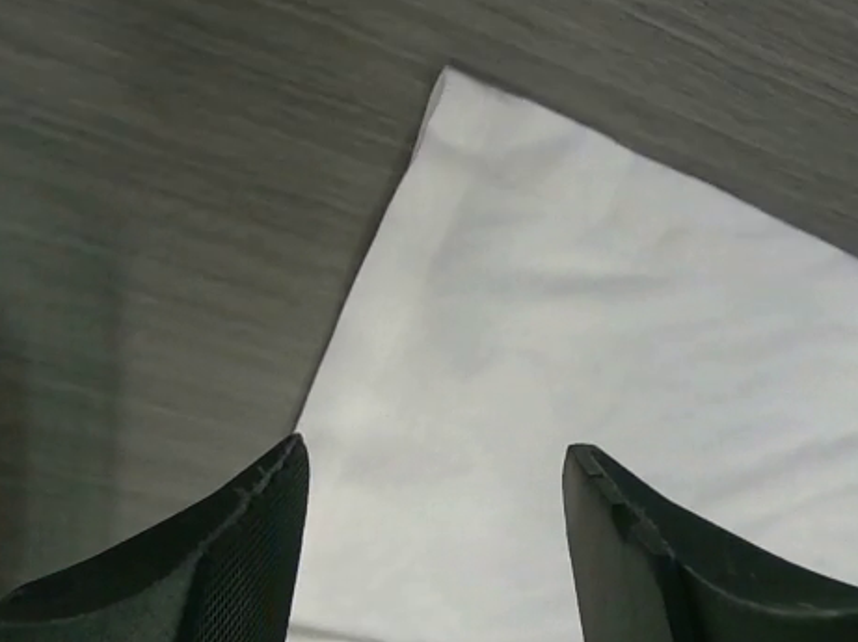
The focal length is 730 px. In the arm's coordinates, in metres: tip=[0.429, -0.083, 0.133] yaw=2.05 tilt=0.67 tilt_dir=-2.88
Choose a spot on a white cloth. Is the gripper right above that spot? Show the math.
White cloth: at (557, 289)
Where the gripper would land: (388, 345)
Error right in the picture ≈ 0.062 m
Error up in the picture ≈ 0.019 m
Picture right, in the arm's axes = (cos(yaw), sin(yaw)) = (cos(2.05), sin(2.05)) = (-0.461, 0.887)
Picture up, in the arm's axes = (-sin(yaw), cos(yaw)) = (-0.887, -0.461)
Move = error right · picture right + error up · picture up = 0.062 · (-0.461, 0.887) + 0.019 · (-0.887, -0.461) = (-0.045, 0.046) m
Target = tip + move = (0.429, -0.083) + (-0.045, 0.046) = (0.384, -0.037) m
Distance to move = √((-0.045)² + 0.046²) = 0.064 m
Lined up (within 0.02 m)? 0.064 ≥ 0.02, so no
